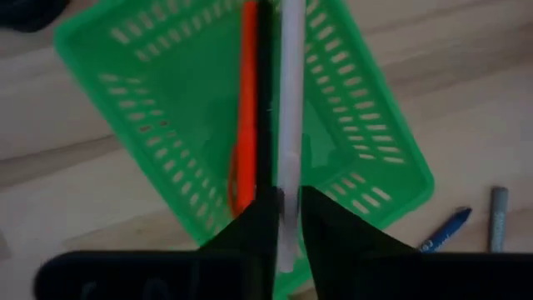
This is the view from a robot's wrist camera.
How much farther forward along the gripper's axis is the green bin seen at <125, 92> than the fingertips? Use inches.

Around 1.5 in.

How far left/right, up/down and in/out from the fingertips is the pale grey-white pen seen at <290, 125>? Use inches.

Left 0.1 in, up 1.2 in and back 0.1 in.

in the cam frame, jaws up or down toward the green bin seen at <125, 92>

Up.

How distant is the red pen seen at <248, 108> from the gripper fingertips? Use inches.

Around 2.8 in.

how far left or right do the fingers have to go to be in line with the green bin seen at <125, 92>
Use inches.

Left 3.2 in.

